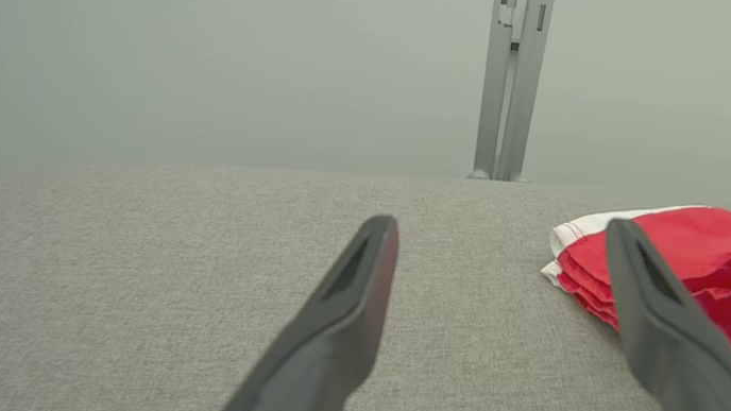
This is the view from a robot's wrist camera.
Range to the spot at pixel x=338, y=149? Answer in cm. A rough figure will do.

82 cm

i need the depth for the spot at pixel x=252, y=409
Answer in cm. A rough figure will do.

7 cm

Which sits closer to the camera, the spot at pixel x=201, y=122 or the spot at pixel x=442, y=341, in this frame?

The spot at pixel x=442, y=341

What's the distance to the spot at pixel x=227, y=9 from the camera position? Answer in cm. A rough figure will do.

74 cm

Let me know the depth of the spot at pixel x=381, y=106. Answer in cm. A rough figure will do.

78 cm

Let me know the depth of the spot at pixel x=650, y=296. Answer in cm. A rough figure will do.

8 cm

